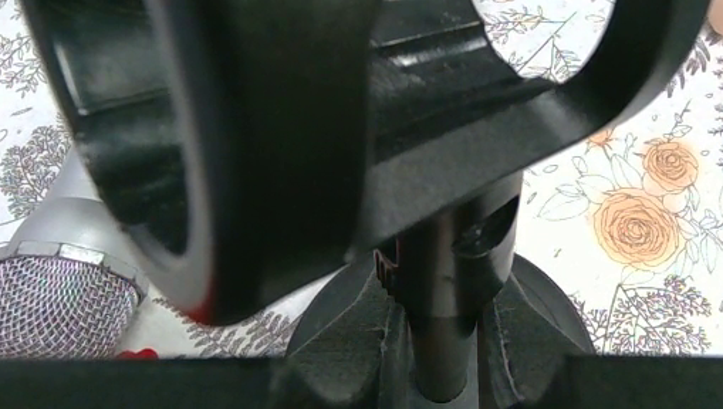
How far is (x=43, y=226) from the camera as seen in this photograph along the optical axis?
0.225 metres

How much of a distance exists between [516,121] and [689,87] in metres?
0.276

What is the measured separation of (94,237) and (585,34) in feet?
0.822

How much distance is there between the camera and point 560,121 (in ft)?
0.231

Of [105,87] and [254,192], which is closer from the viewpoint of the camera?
[254,192]

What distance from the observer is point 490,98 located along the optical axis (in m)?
0.070

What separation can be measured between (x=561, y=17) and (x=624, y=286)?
0.157 m

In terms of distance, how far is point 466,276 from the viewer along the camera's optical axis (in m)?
0.094

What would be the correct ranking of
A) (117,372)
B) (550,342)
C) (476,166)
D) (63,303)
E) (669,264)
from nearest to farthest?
(117,372) < (476,166) < (550,342) < (63,303) < (669,264)

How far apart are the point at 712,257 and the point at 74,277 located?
9.77 inches

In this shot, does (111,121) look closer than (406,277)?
Yes

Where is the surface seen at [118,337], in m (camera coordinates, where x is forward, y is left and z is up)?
(0.233, 0.084, -0.047)

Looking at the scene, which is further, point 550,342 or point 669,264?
point 669,264

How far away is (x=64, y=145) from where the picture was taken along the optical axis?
0.297m

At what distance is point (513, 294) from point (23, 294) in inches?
6.76

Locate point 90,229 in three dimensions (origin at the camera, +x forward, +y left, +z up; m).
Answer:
(0.227, 0.092, -0.008)

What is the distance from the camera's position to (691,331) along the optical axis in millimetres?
234

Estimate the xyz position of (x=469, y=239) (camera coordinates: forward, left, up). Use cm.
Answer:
(9.0, -1.6, -0.5)

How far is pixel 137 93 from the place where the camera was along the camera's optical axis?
2.87 inches

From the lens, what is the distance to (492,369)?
0.257ft

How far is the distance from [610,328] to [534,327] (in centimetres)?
16.6

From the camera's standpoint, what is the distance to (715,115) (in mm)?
283

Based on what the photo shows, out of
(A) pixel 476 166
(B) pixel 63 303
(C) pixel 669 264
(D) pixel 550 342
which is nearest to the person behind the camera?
(A) pixel 476 166
